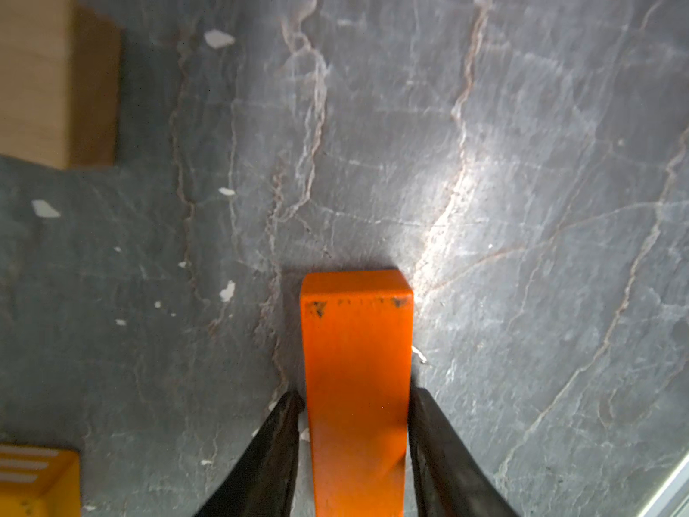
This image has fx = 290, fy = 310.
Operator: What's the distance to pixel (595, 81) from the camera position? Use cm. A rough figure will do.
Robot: 7cm
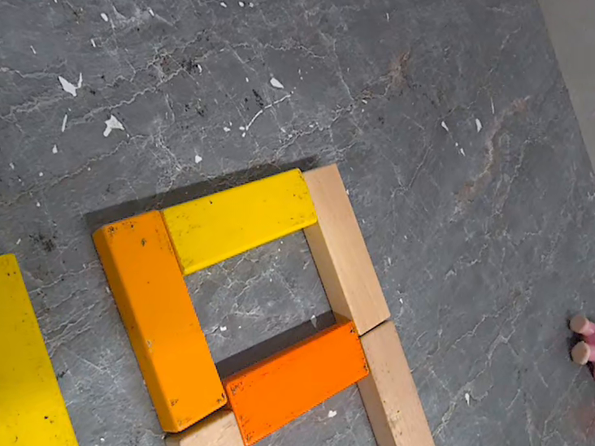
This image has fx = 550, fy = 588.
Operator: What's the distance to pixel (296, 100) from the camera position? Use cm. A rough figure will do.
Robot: 34cm
